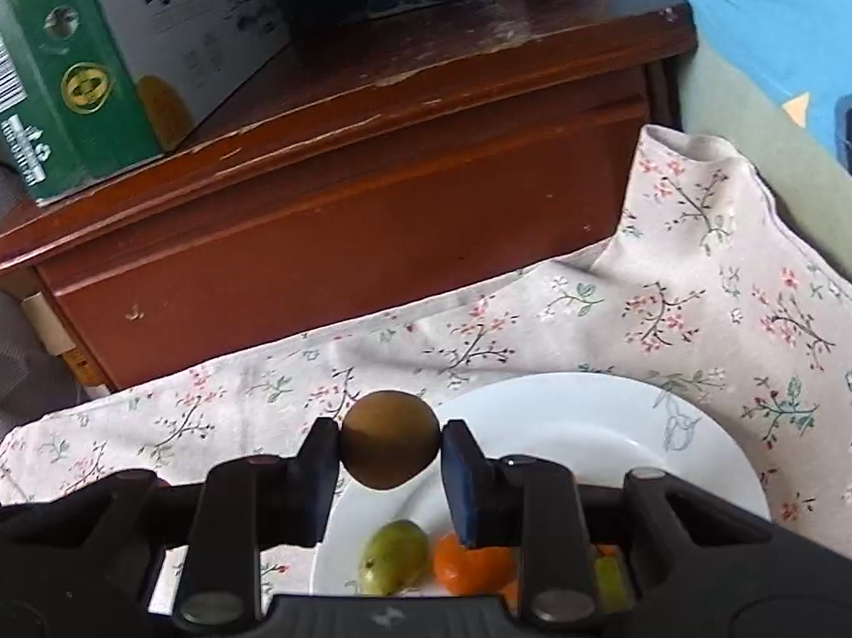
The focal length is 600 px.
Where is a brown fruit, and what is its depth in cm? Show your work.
Position in the image: (392, 428)
Endpoints: (390, 391), (390, 488)
Span in pixels = 488 − 391 = 97 px
Physical span ≈ 2.4 cm
Depth = focal length × physical span ÷ span in pixels = 600 × 2.4 ÷ 97 = 14.8 cm
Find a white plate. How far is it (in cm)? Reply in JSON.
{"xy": [596, 424], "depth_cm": 28.4}
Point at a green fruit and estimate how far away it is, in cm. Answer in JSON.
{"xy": [396, 554], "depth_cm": 24.1}
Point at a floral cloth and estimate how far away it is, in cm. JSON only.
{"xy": [703, 298], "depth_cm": 32.1}
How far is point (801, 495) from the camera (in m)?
0.214
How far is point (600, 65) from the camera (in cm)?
29.9
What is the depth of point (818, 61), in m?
0.177
